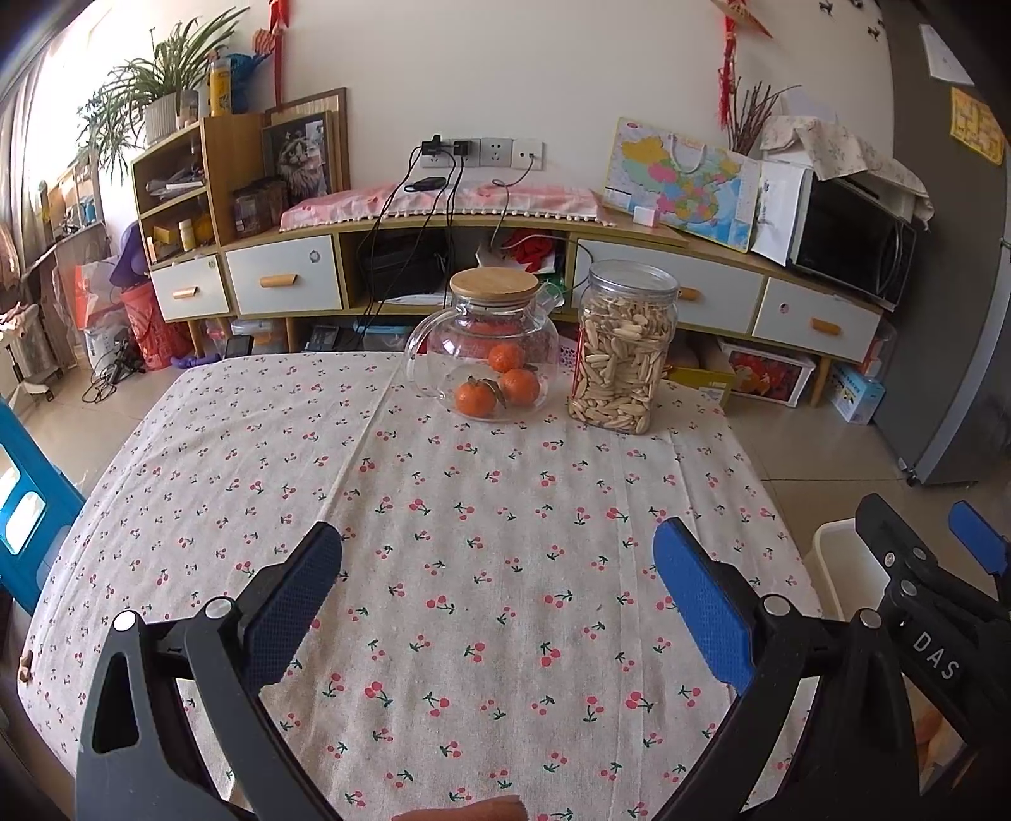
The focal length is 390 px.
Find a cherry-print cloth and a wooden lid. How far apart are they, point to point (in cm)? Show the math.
Cherry-print cloth: pixel (500, 640), depth ≈ 21.9 cm
Wooden lid: pixel (490, 286), depth ≈ 34.0 cm
Offset in the image plane ≈ 26.1 cm
Depth offset = 34.0 − 21.9 = 12.1 cm
Straight-line distance = √(offset in the image plane² + depth offset²) = √(26.1² + 12.1²) = 28.8 cm
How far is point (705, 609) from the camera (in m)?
0.077
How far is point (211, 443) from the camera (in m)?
0.345
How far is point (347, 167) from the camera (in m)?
0.925
